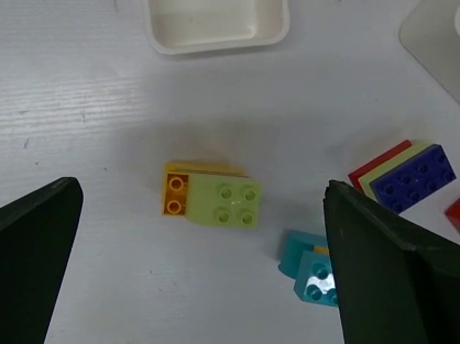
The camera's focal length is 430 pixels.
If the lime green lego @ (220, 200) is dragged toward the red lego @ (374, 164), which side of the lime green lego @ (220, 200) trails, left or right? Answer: left
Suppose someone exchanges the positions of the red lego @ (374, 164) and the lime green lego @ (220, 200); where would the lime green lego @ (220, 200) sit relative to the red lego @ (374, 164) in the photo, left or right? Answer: right
